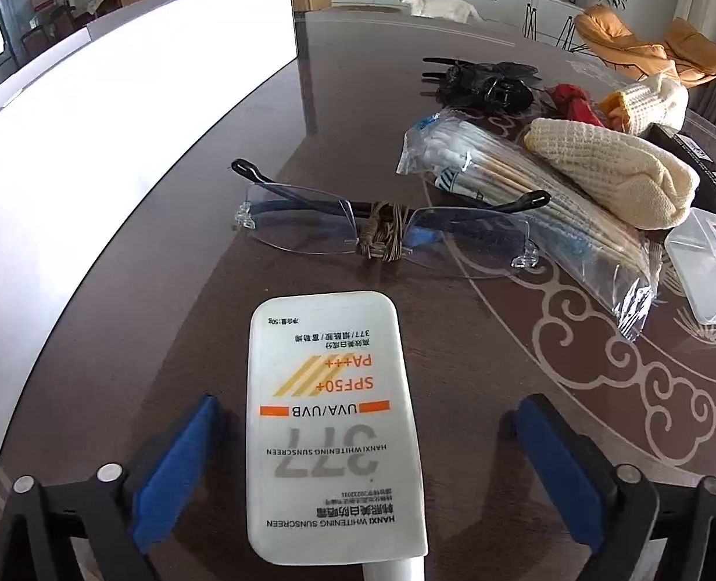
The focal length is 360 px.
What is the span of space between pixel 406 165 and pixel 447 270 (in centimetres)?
5.1

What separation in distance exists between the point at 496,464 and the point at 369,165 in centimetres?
15.3

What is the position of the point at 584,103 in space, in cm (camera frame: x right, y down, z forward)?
(15.1, -12.7, 18.0)

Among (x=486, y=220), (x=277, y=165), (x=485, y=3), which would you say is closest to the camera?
(x=486, y=220)

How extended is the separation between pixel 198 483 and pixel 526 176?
17.6cm

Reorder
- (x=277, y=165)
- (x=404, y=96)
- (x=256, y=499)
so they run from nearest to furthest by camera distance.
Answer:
(x=256, y=499)
(x=277, y=165)
(x=404, y=96)

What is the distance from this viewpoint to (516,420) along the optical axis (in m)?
0.10

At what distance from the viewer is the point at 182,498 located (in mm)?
73

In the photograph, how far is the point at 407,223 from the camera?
0.443ft

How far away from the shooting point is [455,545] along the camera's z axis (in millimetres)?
85

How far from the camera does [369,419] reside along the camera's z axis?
0.307ft

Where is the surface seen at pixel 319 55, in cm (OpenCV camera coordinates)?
(-3.8, -22.8, 29.1)

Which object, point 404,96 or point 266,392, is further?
point 404,96

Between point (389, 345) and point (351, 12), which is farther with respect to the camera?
point (351, 12)

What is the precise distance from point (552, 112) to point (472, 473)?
26.5 centimetres

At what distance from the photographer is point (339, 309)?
0.11 meters

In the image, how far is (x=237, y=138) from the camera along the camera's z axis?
0.21m

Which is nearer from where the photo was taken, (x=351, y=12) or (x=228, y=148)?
(x=228, y=148)

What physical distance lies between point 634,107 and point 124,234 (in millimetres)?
334

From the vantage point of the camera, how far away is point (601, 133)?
134 mm

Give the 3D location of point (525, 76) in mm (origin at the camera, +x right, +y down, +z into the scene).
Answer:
(120, -155, 203)

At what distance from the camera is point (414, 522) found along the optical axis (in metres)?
0.08

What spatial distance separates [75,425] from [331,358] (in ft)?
0.38
